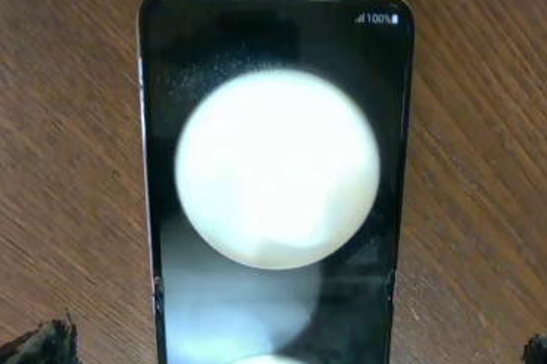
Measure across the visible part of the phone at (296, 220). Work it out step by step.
True size: about 7.3 cm
Opposite edges: (149, 220), (399, 220)
Apparent size = 399 - 149 = 250 px
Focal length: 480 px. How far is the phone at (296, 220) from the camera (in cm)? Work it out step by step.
Distance from the camera = focal length * true size / apparent size = 480 * 7.3 / 250 = 14.0 cm
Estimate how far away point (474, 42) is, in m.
0.147
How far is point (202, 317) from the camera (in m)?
0.145
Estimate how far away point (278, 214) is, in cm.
13.8
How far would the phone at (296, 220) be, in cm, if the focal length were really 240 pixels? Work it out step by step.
Distance from the camera = focal length * true size / apparent size = 240 * 7.3 / 250 = 7.0 cm
